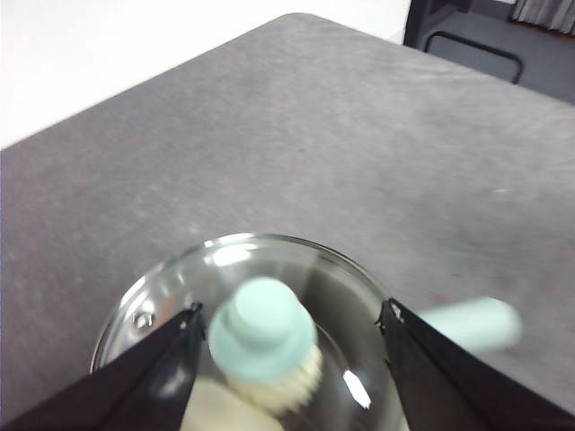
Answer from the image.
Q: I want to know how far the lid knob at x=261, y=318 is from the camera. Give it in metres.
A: Its depth is about 0.173 metres.
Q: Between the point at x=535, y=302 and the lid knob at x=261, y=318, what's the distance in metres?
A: I'd say 0.346 metres.
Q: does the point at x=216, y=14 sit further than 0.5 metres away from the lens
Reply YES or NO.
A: YES
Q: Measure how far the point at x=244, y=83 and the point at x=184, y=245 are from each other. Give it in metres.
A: Straight line: 0.323 metres.
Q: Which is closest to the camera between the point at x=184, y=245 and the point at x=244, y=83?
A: The point at x=184, y=245, by the look of it.
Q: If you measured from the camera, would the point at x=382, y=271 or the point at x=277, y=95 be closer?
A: The point at x=382, y=271 is nearer the lens.
